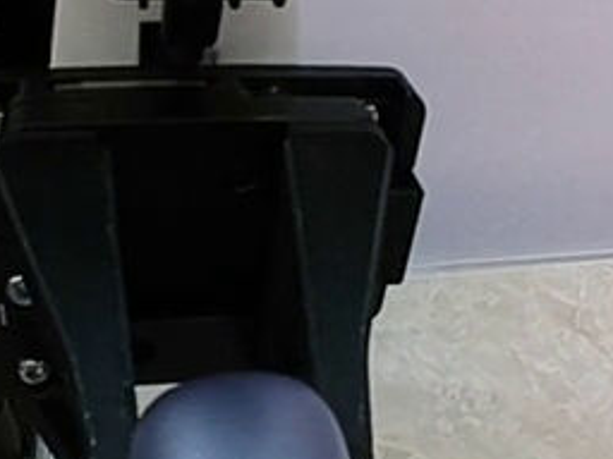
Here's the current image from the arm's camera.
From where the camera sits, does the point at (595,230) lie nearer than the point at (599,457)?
no
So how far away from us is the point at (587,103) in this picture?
0.660 m
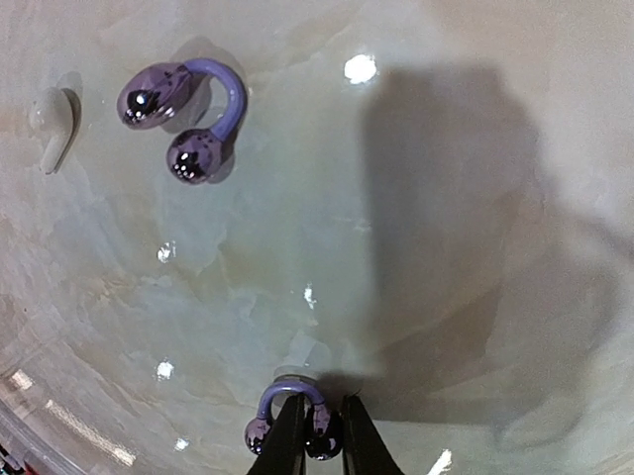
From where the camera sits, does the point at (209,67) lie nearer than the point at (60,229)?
yes
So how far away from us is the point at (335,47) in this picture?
0.063 m
